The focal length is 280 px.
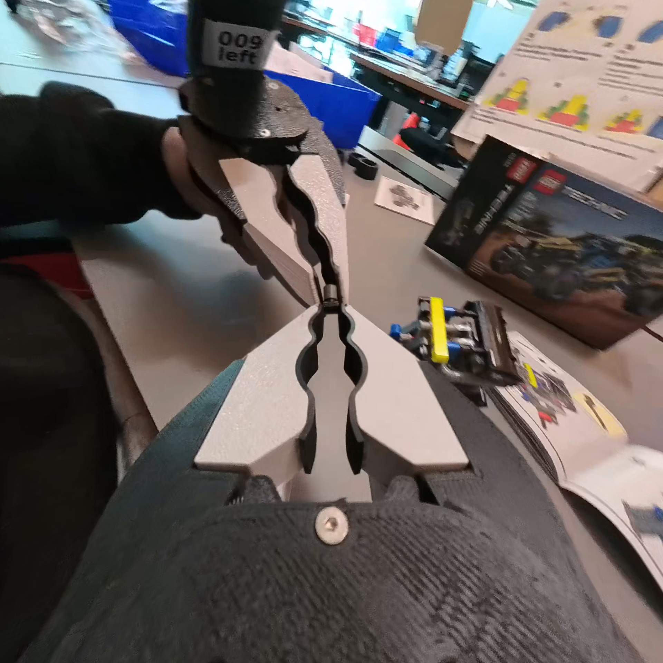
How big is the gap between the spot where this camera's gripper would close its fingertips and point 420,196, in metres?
0.47

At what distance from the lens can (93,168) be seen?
201 mm

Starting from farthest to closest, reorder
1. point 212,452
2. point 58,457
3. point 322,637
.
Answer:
point 58,457, point 212,452, point 322,637

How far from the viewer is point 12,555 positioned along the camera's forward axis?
11.1cm

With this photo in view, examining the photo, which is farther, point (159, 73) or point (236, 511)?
point (159, 73)

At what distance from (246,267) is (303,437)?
0.775ft

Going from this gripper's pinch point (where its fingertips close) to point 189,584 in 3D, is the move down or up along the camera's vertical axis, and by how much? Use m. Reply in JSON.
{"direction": "down", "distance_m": 0.053}

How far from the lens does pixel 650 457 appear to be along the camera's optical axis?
22.2 cm

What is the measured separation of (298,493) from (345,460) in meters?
0.04

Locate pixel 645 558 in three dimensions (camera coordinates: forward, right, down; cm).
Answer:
(16.8, 19.0, 13.8)

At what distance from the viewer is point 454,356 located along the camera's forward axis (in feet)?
0.61

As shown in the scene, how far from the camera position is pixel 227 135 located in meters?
0.15

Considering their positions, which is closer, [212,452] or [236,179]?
[212,452]

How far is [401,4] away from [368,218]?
7055mm

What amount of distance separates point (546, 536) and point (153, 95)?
30.14 inches

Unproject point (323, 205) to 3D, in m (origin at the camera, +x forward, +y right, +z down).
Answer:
(0.169, -0.005, -0.076)

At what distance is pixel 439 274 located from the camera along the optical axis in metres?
0.36

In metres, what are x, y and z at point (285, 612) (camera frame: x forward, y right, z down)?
(0.040, -0.007, 0.041)

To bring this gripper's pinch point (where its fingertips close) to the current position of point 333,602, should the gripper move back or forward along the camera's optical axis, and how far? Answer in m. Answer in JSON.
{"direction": "back", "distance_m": 0.111}

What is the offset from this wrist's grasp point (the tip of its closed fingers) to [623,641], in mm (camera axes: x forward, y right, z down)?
(-112, 43, 60)

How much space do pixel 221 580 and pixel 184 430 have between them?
3.7 centimetres

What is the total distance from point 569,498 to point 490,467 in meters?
0.21

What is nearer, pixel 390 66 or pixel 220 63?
pixel 220 63

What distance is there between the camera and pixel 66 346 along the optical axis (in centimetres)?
17.3

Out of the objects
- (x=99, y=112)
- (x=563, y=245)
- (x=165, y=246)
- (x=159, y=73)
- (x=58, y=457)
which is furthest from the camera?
(x=159, y=73)

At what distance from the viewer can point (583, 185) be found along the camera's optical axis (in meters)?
0.27

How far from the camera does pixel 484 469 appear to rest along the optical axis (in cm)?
6.3
